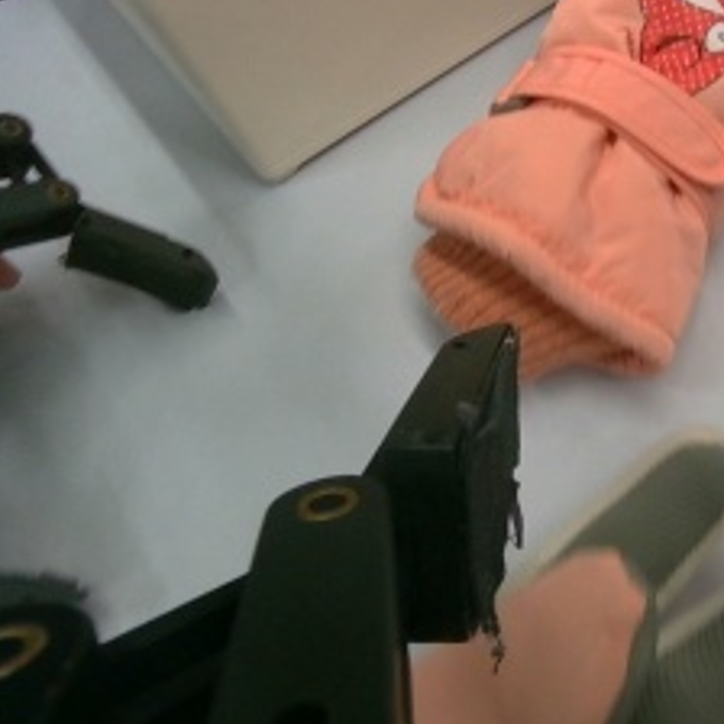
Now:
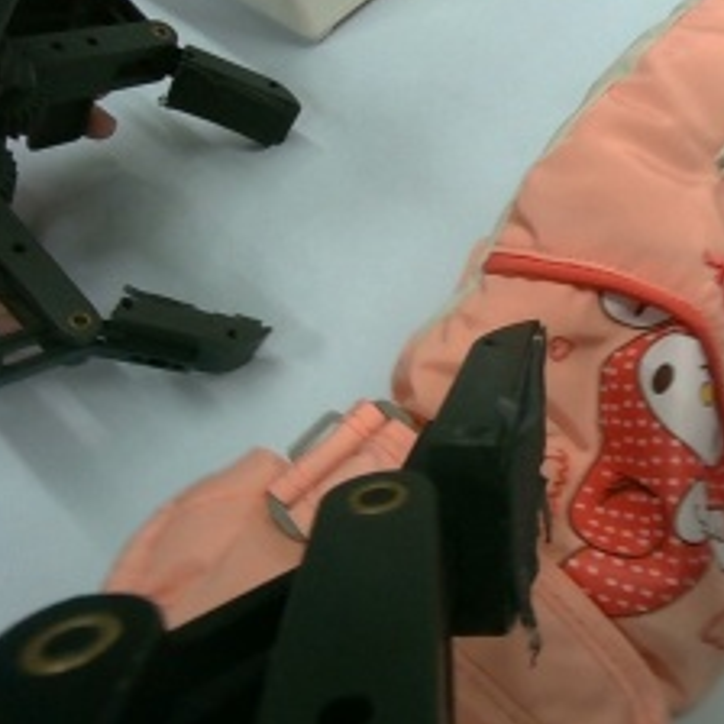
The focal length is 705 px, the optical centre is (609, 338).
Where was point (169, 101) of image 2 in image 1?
[69, 261]
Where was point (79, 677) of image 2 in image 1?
on the gripper
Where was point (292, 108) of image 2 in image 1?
[209, 278]
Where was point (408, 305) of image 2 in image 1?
hidden
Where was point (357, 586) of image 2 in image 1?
on the gripper
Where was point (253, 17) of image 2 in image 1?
[224, 143]
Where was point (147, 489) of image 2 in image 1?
out of view
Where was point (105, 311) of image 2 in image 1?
out of view
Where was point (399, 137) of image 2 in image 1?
[328, 320]
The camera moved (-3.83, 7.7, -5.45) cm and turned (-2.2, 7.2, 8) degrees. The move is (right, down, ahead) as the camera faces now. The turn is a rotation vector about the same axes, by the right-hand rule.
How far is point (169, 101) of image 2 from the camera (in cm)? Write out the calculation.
Match in image 1: (69, 261)
Lens distortion: small
Corrected for the turn = (69, 261) rotated by (2.2, -7.2, -8) degrees = (-98, 315)
Shift in x = -98 - 169 = -267 px
Pixels from centre = -98 - 609 = -707 px
Depth = (focal length × move right - pixels from centre × move ahead) / shift = (705 × (-3.83) - (-707) × (-5.45)) / (-267) = (-2700.15 - 3853.15) / (-267) = -6553.3 / (-267) = 24.5 cm
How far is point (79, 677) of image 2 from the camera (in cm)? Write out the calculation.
Match in image 1: it moves with the camera, so can't triangulate
Depth ≈ 4.9 cm
